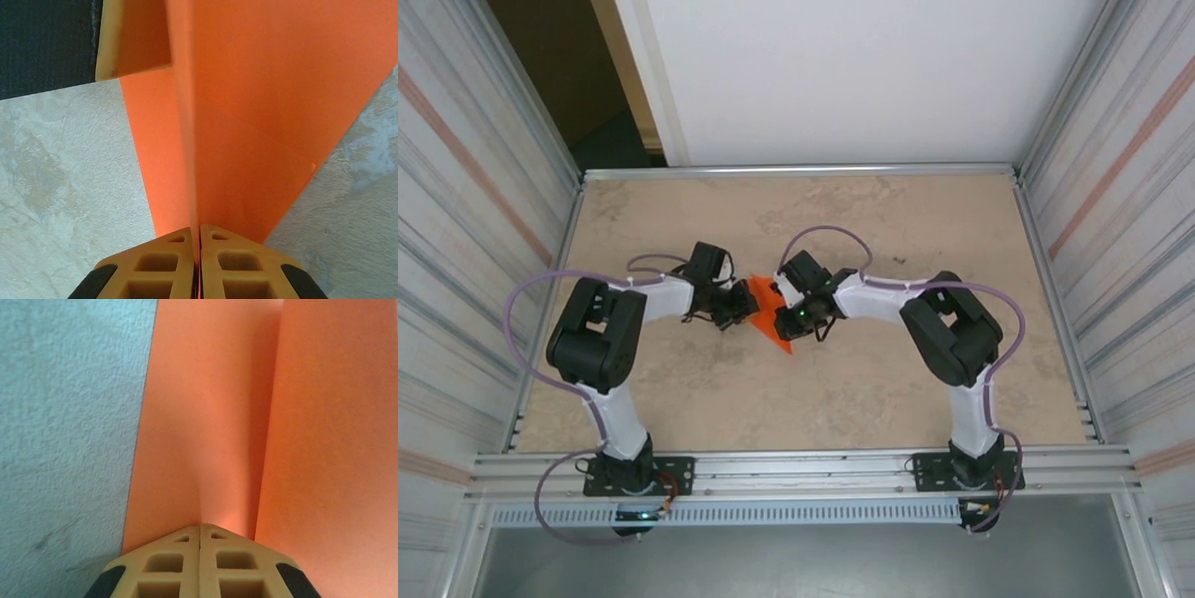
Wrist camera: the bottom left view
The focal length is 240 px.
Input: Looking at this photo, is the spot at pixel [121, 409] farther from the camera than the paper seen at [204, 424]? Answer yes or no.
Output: no
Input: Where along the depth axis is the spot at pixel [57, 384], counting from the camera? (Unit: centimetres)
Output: 5.1 centimetres
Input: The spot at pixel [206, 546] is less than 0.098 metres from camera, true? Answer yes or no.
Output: yes
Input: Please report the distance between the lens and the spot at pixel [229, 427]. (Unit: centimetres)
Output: 8.9 centimetres
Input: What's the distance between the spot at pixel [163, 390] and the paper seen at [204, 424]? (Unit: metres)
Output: 0.020 metres
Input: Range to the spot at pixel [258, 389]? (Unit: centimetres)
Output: 9.3 centimetres
